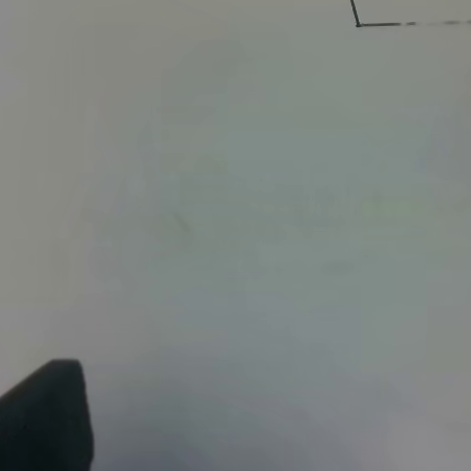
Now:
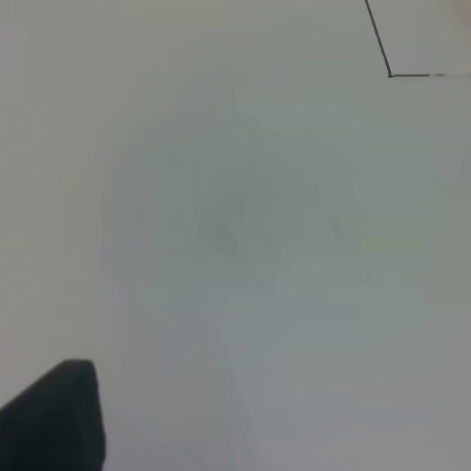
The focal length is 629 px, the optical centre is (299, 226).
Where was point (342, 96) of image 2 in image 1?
[307, 52]
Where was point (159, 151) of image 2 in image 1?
[107, 125]
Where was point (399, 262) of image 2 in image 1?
[368, 248]
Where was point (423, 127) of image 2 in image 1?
[393, 89]
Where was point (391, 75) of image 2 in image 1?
[359, 24]
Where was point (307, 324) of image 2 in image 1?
[274, 323]
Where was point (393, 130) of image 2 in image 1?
[362, 93]
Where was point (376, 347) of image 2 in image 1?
[345, 344]
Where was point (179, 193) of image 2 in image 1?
[132, 177]
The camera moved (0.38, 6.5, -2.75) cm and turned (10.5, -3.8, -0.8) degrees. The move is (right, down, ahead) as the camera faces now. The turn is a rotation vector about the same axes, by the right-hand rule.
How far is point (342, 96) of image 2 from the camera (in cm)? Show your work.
Same point in image 1: (307, 52)
Lens distortion: small
Without the rotation = (307, 52) rotated by (-10.5, 3.8, 0.8) degrees = (350, 171)
Shift in y = 171 − 96 = 75 px
Pixels from centre = 171 − 226 = -55 px
Depth = (focal length × move down − pixels from centre × move ahead) / shift = (629 × 6.5 − (-55) × (-2.75)) / 75 = (4088.5 − 151.25) / 75 = 3937.25 / 75 = 52.5 cm
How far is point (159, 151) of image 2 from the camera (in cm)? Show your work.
Same point in image 1: (107, 125)
Lens distortion: small
Without the rotation = (107, 125) rotated by (-10.5, 3.8, 0.8) degrees = (155, 240)
Shift in y = 240 − 151 = 89 px
Pixels from centre = 240 − 226 = 14 px
Depth = (focal length × move down − pixels from centre × move ahead) / shift = (629 × 6.5 − 14 × (-2.75)) / 89 = (4088.5 − (-38.5)) / 89 = 4127 / 89 = 46.4 cm
